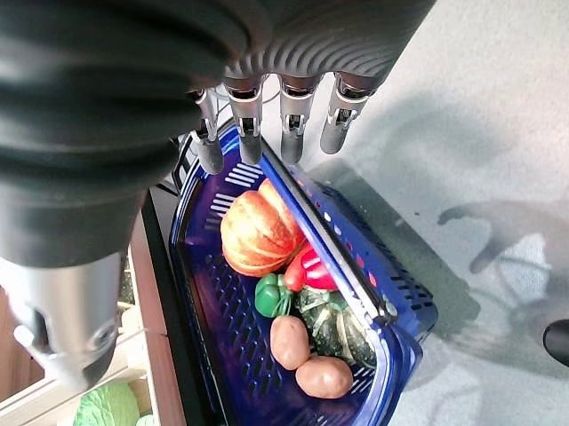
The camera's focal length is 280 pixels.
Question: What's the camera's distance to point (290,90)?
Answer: Somewhere near 13.0 centimetres.

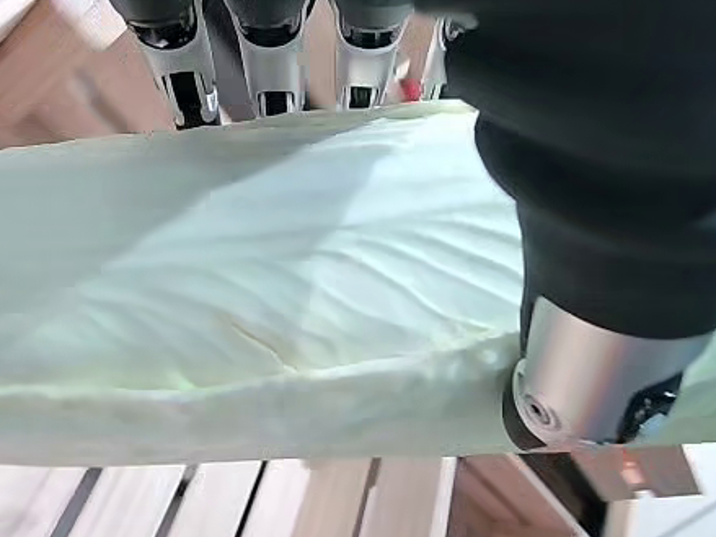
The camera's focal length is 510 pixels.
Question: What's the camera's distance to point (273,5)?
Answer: Somewhere near 12.0 centimetres.

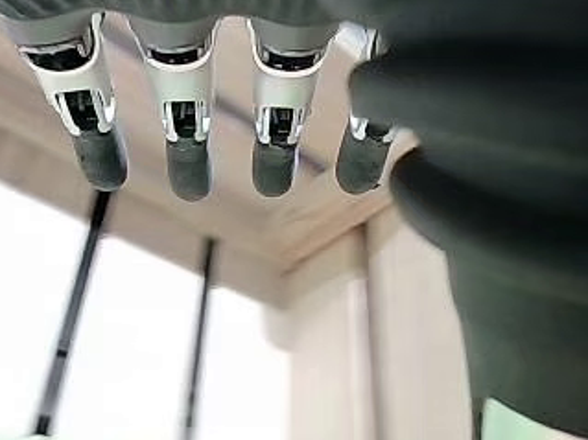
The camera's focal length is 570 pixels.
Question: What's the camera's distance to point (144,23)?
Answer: Somewhere near 13.5 centimetres.

